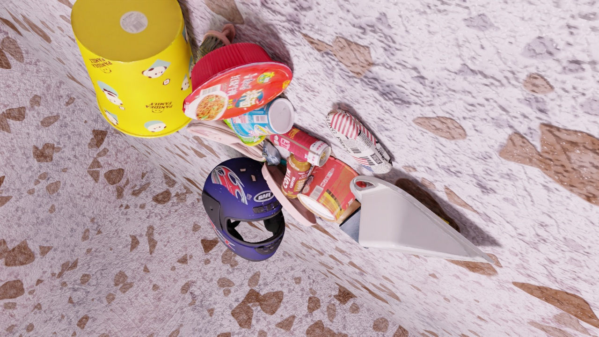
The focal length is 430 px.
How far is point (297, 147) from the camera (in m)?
0.909
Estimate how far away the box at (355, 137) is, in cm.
77.2
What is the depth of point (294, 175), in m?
1.028
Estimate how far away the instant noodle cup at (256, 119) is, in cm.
87.8
